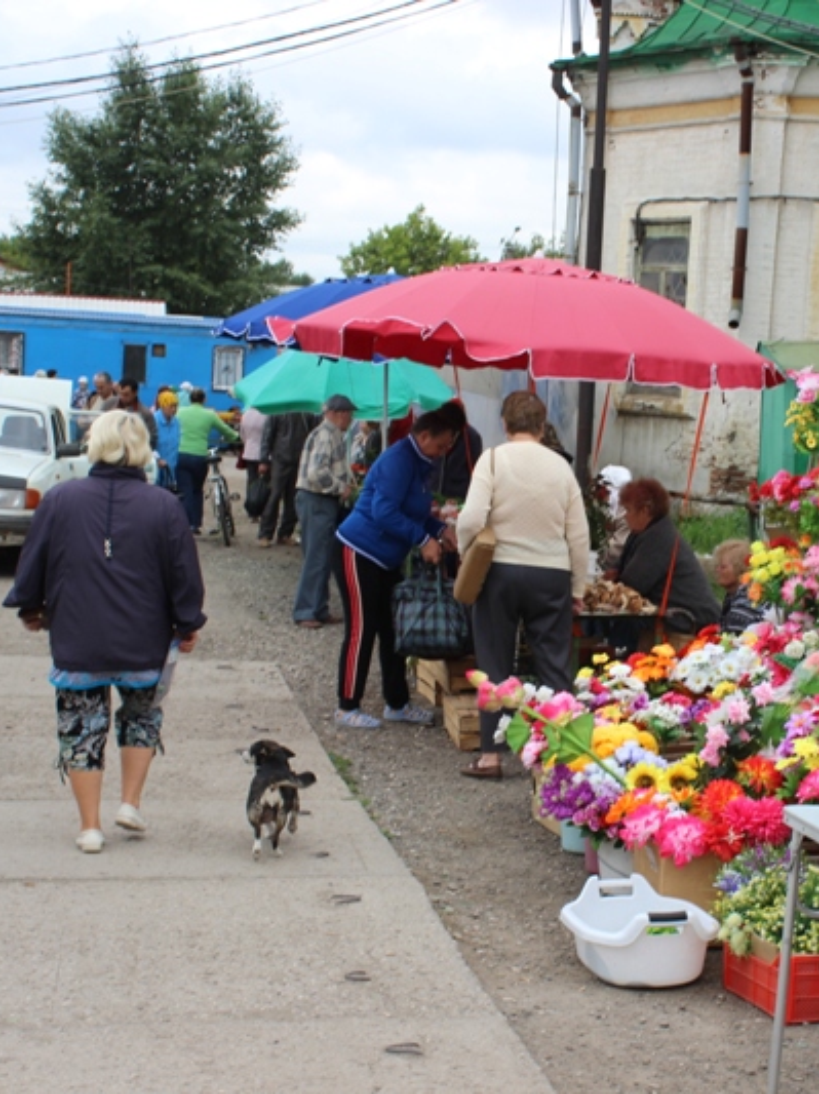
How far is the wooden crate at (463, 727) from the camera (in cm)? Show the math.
Edges: (461, 693), (464, 752)
Real size ≈ 32.0 cm
Size in the image = sqrt((464 - 461)^2 + (752 - 693)^2) = 59 px
Focal length ≈ 1670 px
Distance = focal length * real size / size in the image = 1670 * 32.0 / 59 = 905.8 cm
